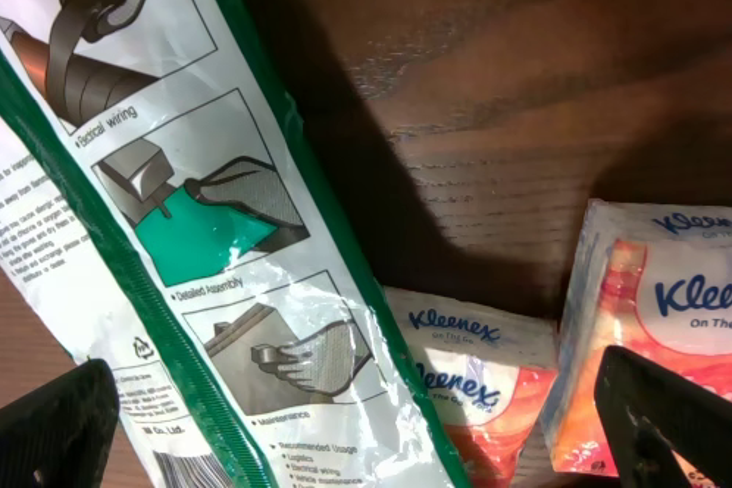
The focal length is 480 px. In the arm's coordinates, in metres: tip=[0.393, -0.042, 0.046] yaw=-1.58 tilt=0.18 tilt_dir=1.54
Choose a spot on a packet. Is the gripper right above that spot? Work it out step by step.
Packet: at (694, 291)
Going straight down, the gripper lands at: (365, 315)
Offset right in the image ≈ 0.072 m
Offset up in the image ≈ 0.016 m
Image right, in the arm's axes = (cos(yaw), sin(yaw)) = (cos(-1.58), sin(-1.58)) = (-0.009, -1.000)
Image up, in the arm's axes = (-sin(yaw), cos(yaw)) = (1.000, -0.009)
Move = offset right * image right + offset up * image up = 0.072 * (-0.009, -1.000) + 0.016 * (1.000, -0.009) = (0.015, -0.072) m
Target = tip + move = (0.393, -0.042) + (0.015, -0.072) = (0.408, -0.114) m
Length of the move = sqrt(0.015^2 + (-0.072)^2) = 0.074 m
Lined up (within 0.02 m)? 0.074 >= 0.02, so no
